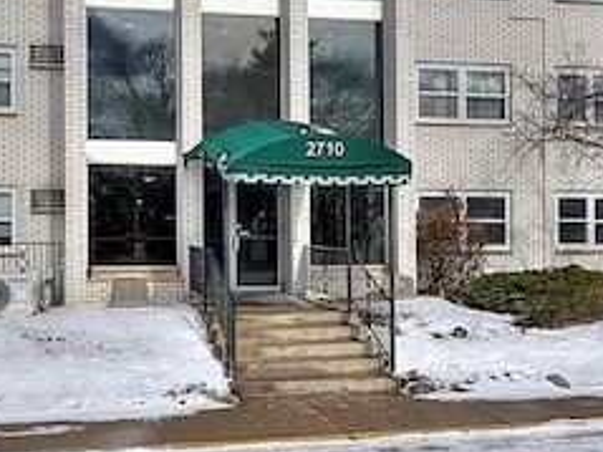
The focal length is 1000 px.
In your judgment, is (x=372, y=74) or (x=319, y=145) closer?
(x=319, y=145)

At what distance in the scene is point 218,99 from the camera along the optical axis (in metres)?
18.3

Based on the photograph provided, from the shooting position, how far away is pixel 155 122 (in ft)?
60.2

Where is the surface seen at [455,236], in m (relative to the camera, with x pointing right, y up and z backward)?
(3.04, -0.17, -20.08)

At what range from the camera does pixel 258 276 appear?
1855 cm

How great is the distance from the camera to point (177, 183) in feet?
60.2

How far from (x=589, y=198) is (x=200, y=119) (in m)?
9.48

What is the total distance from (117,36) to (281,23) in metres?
3.08

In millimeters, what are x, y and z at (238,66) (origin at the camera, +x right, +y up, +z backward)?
(-1180, 2973, -18454)

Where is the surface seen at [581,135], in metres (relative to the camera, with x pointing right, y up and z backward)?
(6.15, 2.02, -22.11)

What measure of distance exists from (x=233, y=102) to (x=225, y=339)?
5.85 metres

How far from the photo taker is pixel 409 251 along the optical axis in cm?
1894

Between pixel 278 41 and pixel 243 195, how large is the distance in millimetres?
3004

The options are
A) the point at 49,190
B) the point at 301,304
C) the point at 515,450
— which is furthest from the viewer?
the point at 49,190

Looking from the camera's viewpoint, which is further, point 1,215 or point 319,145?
point 1,215

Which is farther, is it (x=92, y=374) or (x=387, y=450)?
(x=92, y=374)

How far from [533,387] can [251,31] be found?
8540 mm

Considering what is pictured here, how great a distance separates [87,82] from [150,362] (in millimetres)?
6297

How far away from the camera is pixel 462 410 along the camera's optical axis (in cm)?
1237

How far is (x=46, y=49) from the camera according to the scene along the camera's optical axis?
1921 cm

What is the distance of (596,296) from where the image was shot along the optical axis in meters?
16.9

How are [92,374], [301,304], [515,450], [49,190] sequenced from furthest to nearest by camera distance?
[49,190]
[301,304]
[92,374]
[515,450]

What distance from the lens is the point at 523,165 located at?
2201 cm
